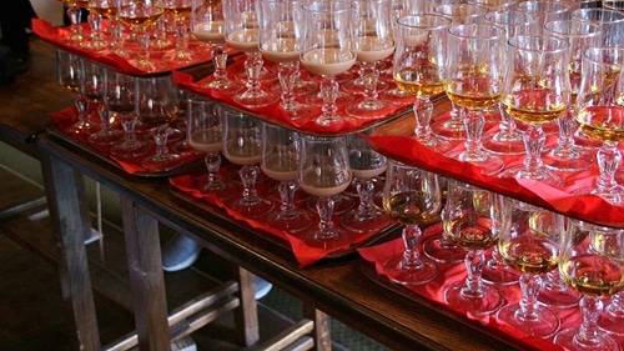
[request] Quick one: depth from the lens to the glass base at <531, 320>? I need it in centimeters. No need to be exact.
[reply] Looks like 118 centimeters.
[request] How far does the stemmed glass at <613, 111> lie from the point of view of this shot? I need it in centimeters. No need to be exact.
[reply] 119 centimeters, roughly.
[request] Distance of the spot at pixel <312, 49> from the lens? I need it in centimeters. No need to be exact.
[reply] Maybe 138 centimeters.
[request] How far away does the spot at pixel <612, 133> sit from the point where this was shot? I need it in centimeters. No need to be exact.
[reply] The spot at pixel <612, 133> sits about 119 centimeters away.
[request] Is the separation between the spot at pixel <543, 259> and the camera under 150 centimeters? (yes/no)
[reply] yes
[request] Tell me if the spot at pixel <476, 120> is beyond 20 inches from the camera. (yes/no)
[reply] yes
